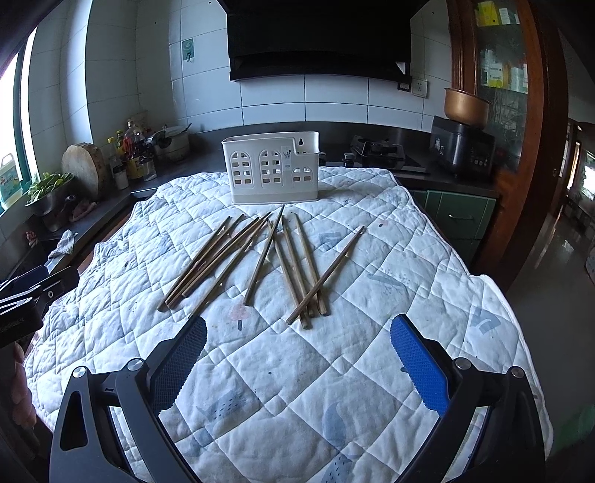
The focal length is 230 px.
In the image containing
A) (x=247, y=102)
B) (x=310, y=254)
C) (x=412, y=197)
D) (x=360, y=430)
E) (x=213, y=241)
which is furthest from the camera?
(x=247, y=102)

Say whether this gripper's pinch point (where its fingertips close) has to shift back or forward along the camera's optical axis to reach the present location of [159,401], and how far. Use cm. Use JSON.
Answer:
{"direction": "back", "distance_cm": 7.3}

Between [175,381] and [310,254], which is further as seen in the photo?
[310,254]

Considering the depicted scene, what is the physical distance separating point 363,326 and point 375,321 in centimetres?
1.8

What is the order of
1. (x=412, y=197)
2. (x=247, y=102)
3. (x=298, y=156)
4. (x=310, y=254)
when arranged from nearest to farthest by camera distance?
(x=310, y=254)
(x=298, y=156)
(x=412, y=197)
(x=247, y=102)

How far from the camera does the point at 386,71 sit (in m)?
0.788

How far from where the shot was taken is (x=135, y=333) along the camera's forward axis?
8.86 inches

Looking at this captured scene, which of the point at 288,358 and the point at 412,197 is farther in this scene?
the point at 412,197

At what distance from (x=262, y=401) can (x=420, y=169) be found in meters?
0.901

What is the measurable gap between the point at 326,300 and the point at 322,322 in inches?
1.29

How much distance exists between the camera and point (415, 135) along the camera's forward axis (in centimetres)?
101.8

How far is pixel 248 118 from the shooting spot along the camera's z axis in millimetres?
1039

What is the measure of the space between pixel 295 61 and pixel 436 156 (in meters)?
0.788

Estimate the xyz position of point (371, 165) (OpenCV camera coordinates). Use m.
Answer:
(0.277, -0.324, 0.771)

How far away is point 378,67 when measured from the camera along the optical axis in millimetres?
784

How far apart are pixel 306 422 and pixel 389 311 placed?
15.8 cm

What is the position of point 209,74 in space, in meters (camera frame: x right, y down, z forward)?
(-0.455, -0.939, 0.865)

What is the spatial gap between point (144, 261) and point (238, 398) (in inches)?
11.66

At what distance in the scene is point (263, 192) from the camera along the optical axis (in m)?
0.466

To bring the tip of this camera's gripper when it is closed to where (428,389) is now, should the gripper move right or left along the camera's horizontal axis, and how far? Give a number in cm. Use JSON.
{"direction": "right", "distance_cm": 4.8}

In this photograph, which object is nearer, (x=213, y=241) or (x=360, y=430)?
(x=360, y=430)

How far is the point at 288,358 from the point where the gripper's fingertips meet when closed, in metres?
0.106

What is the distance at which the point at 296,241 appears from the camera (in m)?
0.370

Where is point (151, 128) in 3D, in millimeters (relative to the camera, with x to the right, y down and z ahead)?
(-871, -748, 1021)

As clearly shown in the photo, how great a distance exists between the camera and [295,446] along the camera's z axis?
139 mm

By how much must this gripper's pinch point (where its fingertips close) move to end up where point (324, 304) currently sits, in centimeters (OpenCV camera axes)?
(3.2, 2.4, 13.6)

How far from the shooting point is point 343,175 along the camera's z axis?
610mm
